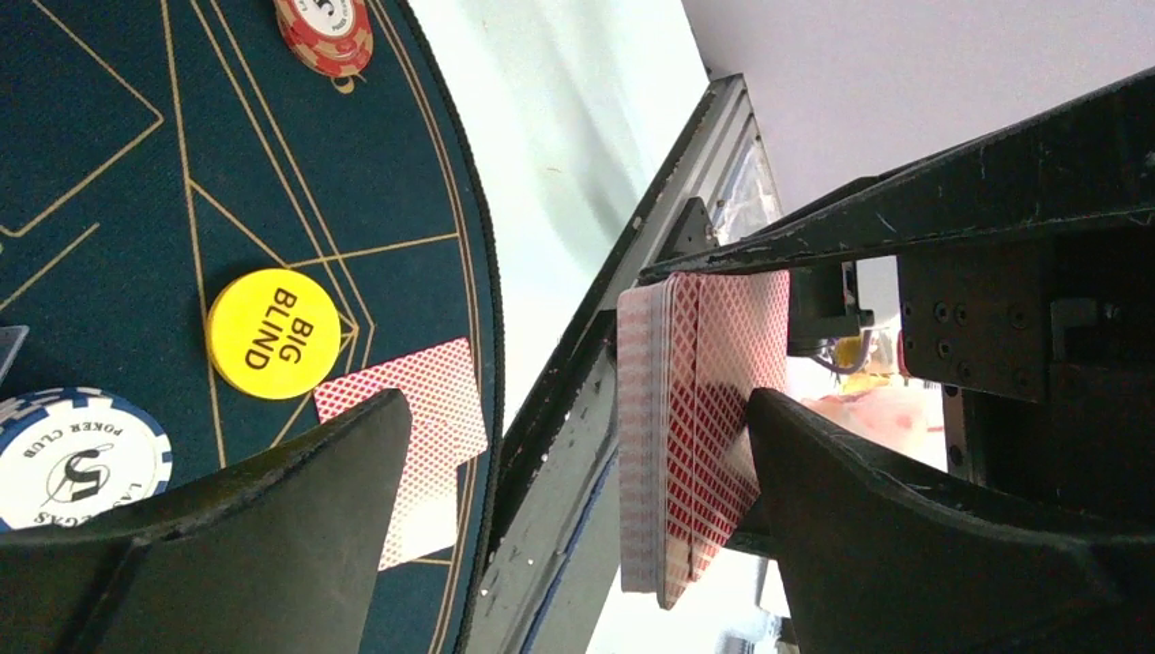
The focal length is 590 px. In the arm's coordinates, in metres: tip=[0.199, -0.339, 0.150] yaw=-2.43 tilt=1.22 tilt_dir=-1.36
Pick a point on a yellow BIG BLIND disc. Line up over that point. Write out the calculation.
Yellow BIG BLIND disc: at (274, 323)
Spot straight below the gripper: (572, 397)
Error right in the image ~ -0.012 m
Error up in the image ~ 0.026 m
Image right, in the arm's axes = (cos(yaw), sin(yaw)) = (cos(-2.43), sin(-2.43)) = (-0.757, -0.653)
Image up, in the arm's axes = (-sin(yaw), cos(yaw)) = (0.653, -0.757)
Move = error right * image right + error up * image up = -0.012 * (-0.757, -0.653) + 0.026 * (0.653, -0.757) = (0.026, -0.012) m
Goal = tip + move = (0.199, -0.339) + (0.026, -0.012) = (0.225, -0.351) m
Distance to move = sqrt(0.026**2 + (-0.012)**2) = 0.029 m
Lined up to begin with (within 0.02 m)? 0.029 >= 0.02, so no
